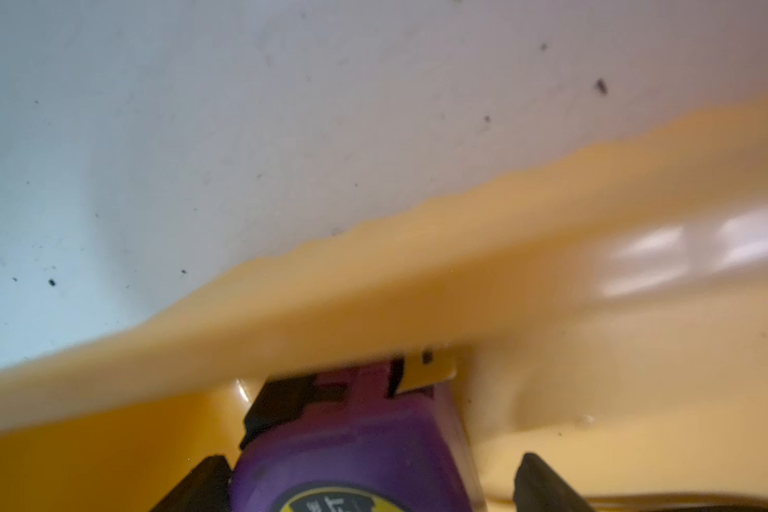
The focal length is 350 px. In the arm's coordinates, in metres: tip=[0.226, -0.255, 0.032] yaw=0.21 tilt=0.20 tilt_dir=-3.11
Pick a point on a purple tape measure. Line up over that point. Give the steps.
Purple tape measure: at (355, 485)
Spot straight below the gripper: (373, 471)
Gap right in the picture ≈ -0.001 m
Gap up in the picture ≈ 0.015 m (as if seen from straight overhead; perspective puts the point's pixel below the landing spot)
Picture right, in the arm's axes = (cos(yaw), sin(yaw)) = (cos(0.21), sin(0.21)) = (0.978, 0.208)
Picture up, in the arm's axes = (-sin(yaw), cos(yaw)) = (-0.208, 0.978)
Move = gap right * picture right + gap up * picture up = -0.001 * (0.978, 0.208) + 0.015 * (-0.208, 0.978) = (-0.004, 0.014) m
Target = tip + move = (0.226, -0.255) + (-0.004, 0.014) = (0.222, -0.241) m
Distance to move = sqrt((-0.004)^2 + 0.014^2) = 0.015 m
Already lined up (within 0.02 m)? 0.015 < 0.02, so yes
